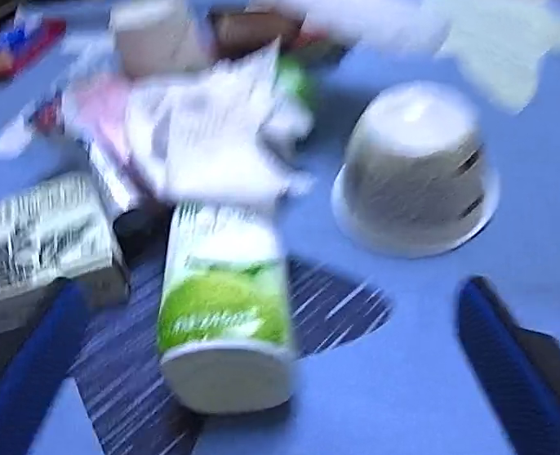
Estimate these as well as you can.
### What is the depth value of pixel (330, 21), in centimeters? Just the number.
28.8

### Hey, which is nearer the camera, pixel (169, 42) or pixel (417, 452)?
pixel (417, 452)

### What distance is pixel (47, 329) from the camera at, in centimeters? Just the number.
8.9

### Need depth of pixel (109, 336) from the camera. In centimeters, please. Just the number.
23.6

### the camera and pixel (429, 447) more than 12cm apart? Return a boolean.
True

### How far away from the viewer does pixel (199, 171) sit, in centimeters? Just the number.
22.7

